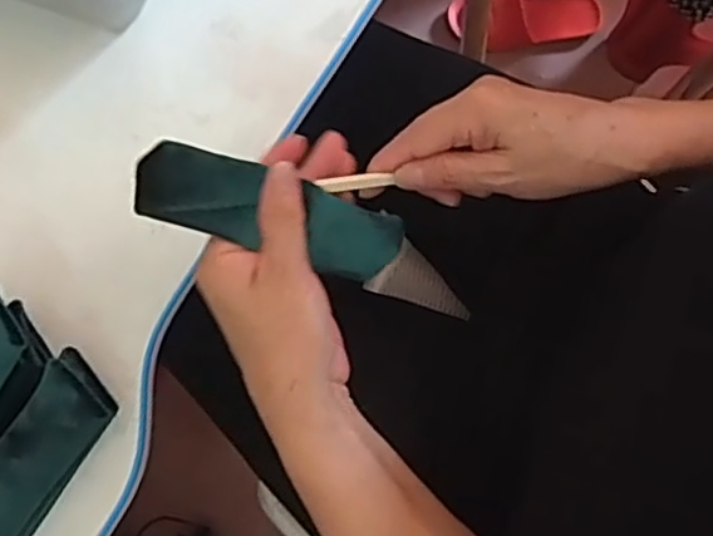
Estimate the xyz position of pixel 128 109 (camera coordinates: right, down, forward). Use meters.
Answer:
(-0.148, -0.103, 0.503)

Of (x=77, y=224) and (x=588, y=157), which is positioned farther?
(x=77, y=224)

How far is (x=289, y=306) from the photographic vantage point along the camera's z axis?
37.6cm

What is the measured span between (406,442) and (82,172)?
0.272m

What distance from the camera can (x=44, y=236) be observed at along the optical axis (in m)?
0.495

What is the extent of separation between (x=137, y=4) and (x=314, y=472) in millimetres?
321

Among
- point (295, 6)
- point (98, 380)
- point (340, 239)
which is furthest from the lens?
point (295, 6)

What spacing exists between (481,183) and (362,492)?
0.531ft

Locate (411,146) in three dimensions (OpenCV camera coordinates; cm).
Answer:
(2.9, -6.4, 40.3)

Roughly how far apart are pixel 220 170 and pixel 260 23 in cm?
16.9

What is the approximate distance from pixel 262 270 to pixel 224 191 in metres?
0.046

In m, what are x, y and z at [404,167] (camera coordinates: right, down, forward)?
(0.026, -0.053, 0.408)

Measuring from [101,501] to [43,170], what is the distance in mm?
207

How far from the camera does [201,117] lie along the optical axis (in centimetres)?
50.0

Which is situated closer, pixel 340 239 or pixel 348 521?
pixel 348 521

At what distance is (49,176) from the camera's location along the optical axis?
0.499 metres

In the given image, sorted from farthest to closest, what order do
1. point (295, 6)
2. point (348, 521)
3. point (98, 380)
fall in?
point (295, 6) > point (98, 380) > point (348, 521)

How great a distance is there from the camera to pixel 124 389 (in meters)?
0.485

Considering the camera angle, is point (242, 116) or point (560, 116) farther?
point (242, 116)

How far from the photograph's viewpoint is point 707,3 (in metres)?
0.975

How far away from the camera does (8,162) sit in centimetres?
50.2

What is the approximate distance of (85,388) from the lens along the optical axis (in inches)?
17.82

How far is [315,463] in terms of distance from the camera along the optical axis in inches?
14.63
